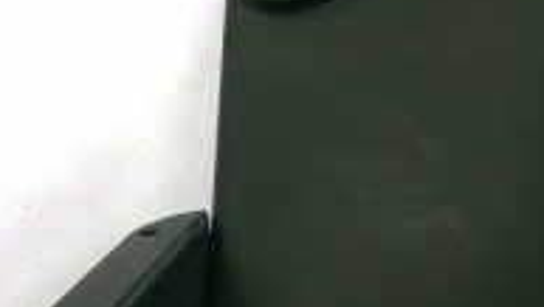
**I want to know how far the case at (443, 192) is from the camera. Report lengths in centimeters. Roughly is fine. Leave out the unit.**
9

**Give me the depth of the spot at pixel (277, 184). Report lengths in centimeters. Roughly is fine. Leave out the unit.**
10

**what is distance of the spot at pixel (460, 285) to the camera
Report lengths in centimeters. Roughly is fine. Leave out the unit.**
9

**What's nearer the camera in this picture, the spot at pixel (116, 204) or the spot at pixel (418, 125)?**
spot at pixel (418, 125)

